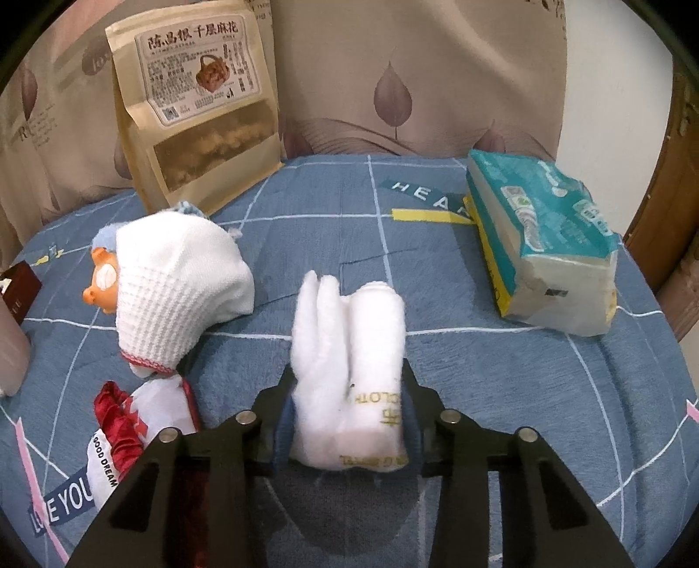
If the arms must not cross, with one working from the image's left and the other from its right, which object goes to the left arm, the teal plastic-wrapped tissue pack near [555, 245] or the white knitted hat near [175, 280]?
The white knitted hat

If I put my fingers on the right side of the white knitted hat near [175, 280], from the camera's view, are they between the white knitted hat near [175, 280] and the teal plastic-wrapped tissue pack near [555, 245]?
Yes

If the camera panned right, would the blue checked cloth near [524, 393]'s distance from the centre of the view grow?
No

